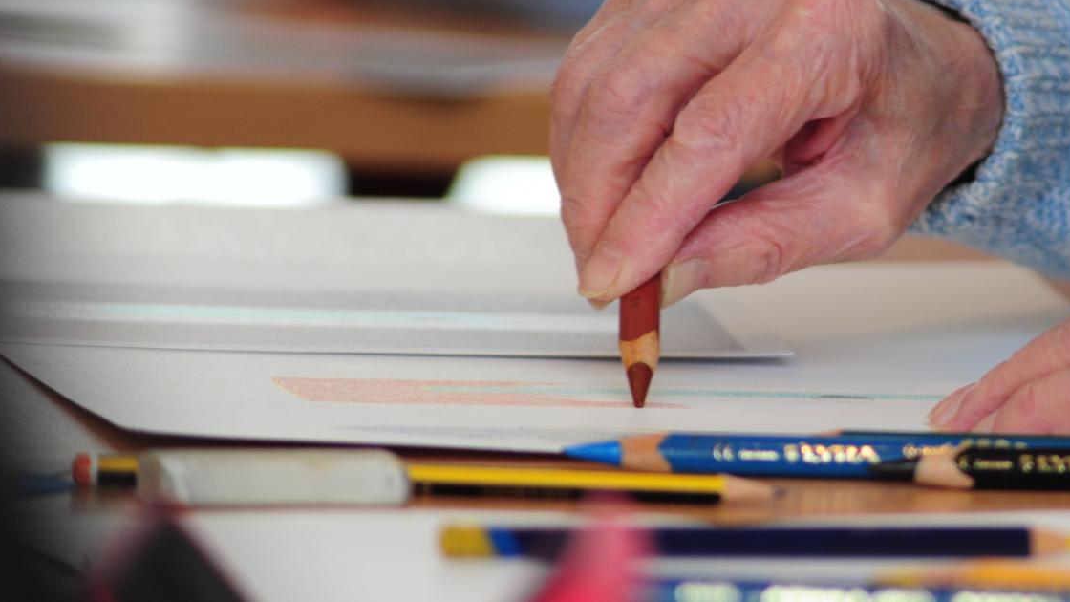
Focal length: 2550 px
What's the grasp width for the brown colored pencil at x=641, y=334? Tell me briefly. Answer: 11 mm, roughly.
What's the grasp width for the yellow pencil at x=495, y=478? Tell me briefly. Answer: 6 mm, roughly.
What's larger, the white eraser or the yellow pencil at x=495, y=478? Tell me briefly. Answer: In real life, the yellow pencil.
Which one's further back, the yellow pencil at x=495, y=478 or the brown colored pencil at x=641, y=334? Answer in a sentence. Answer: The brown colored pencil is further away.
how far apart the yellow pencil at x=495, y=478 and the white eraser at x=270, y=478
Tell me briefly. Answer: Around 47 mm, point to point.
